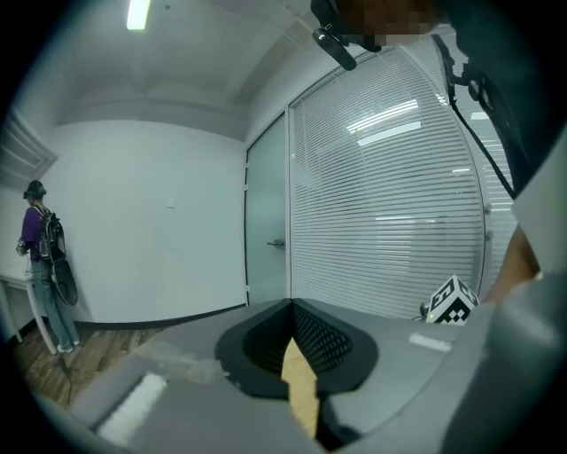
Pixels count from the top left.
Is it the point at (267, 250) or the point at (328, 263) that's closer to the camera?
The point at (328, 263)
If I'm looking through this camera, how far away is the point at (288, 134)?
~1023 mm
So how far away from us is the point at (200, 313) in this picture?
~1363 mm
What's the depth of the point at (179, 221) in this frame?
~1297 mm
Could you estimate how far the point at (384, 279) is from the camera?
~524 mm
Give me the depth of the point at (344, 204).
~703 mm
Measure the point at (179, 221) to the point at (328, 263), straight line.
~1596 mm
